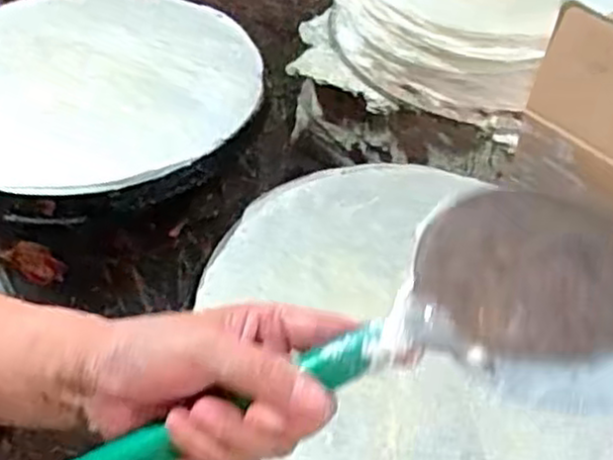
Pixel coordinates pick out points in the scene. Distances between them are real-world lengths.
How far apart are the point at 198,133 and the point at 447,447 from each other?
0.399 metres

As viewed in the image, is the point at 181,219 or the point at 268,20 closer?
the point at 181,219

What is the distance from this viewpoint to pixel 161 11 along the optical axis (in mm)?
925

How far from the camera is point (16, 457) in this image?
50.23 inches

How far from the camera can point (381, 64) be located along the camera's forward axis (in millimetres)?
930

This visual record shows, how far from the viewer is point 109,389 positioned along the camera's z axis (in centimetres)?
33.4

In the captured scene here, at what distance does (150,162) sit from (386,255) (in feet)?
0.803

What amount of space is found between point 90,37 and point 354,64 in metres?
0.329

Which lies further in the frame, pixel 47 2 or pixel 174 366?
pixel 47 2

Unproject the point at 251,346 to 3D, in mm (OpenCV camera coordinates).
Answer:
(-24, 50, 323)

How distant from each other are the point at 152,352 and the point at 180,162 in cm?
41.7

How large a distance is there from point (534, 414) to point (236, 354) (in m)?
0.318

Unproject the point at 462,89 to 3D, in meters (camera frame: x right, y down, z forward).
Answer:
(0.190, -0.171, 0.887)

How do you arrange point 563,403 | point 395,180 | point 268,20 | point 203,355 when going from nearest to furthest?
point 203,355 < point 563,403 < point 395,180 < point 268,20

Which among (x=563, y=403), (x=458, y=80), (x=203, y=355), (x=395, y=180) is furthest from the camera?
(x=458, y=80)

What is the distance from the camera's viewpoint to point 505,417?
54.9 cm

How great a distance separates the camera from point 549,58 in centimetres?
77.0

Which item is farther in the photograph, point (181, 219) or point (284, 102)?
point (284, 102)

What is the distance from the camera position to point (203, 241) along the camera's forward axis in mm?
822

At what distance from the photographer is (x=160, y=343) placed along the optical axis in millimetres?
327

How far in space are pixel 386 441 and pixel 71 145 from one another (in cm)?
42.5

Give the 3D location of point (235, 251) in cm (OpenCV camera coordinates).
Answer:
(-6.3, 1.9, 66.8)

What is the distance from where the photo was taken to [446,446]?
0.527 meters
